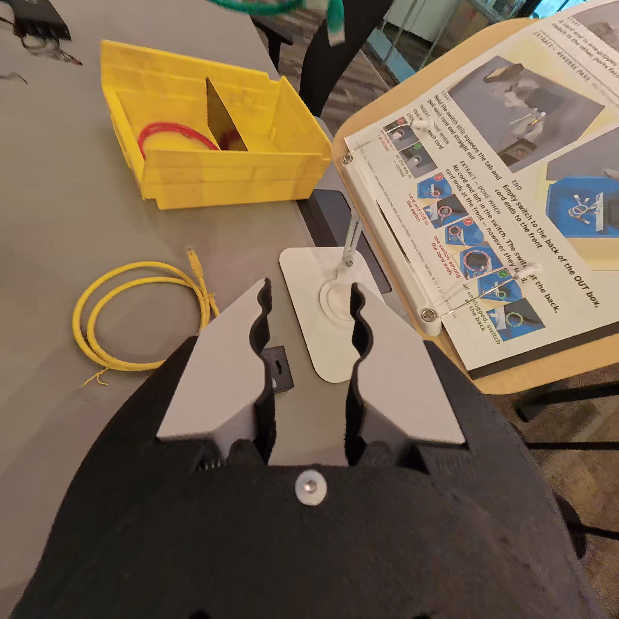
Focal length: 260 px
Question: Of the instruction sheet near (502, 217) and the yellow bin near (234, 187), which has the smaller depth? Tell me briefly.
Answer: The instruction sheet is closest.

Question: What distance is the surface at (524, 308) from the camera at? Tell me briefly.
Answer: Looks like 8.2 inches.

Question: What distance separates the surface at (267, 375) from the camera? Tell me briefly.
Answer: I'd estimate 3.1 inches.

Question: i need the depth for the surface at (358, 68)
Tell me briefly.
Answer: It's about 120.1 inches away.

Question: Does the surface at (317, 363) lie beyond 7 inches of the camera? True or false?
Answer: True.

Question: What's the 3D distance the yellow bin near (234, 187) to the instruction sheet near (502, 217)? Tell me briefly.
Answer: I'd say 13.7 inches.

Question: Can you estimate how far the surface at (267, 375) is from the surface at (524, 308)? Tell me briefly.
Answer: I get 8.9 inches.

